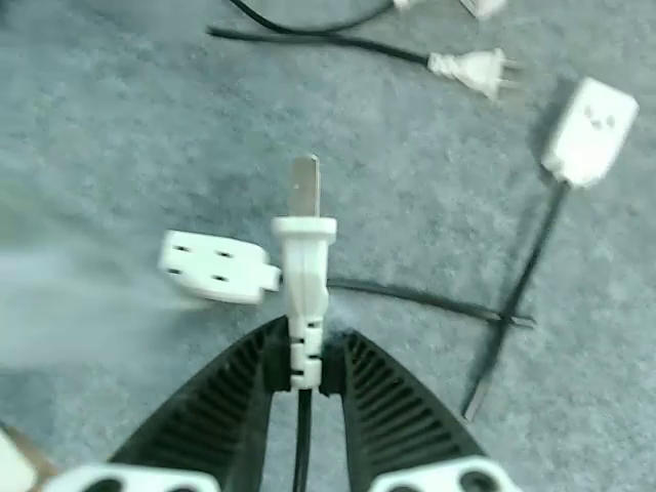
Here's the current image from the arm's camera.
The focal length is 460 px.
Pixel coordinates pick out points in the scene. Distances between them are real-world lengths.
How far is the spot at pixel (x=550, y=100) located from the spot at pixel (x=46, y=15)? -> roughly 12 inches
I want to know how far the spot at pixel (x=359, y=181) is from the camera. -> roughly 10 inches
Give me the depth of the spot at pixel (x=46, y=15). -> roughly 11 inches
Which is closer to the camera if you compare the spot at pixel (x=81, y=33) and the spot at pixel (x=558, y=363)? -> the spot at pixel (x=558, y=363)
